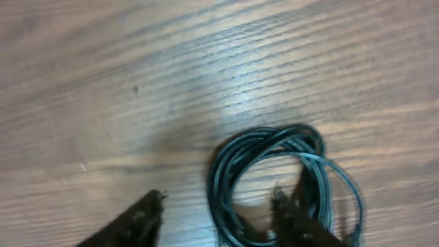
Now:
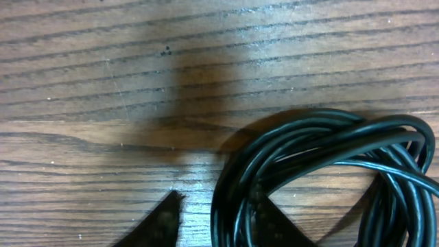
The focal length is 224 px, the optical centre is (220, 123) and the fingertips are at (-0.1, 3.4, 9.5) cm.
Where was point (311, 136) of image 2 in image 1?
[254, 143]
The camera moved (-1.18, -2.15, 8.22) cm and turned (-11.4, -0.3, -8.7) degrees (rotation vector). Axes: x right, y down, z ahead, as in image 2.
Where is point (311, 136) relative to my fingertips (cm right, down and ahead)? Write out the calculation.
Match in image 1: (254, 143)
Lens distortion: small
Without the rotation = (254, 143) rotated by (11.4, 0.3, 8.7) degrees = (255, 103)
Disparity in x = 255 - 311 = -56 px
Pixels from centre = 255 - 220 = 35 px
Depth = (focal length * move right - pixels from centre * move ahead) / disparity = (224 * (-1.18) - 35 * 8.22) / (-56) = (-264.32 - 287.7) / (-56) = -552.02 / (-56) = 9.9 cm
Right of the camera = (x - centre x) * depth / focal length = (311 - 220) * 9.9 / 224 = 4.0 cm
Down from the camera = (y - centre y) * depth / focal length = (136 - 123) * 9.9 / 224 = 0.6 cm
Offset = (right, down, depth) - fingertips = (4.0, 0.6, 9.9) - (-0.1, 3.4, 9.5) = (4.1, -2.8, 0.4) cm
Would the fingertips close on that exact spot? no
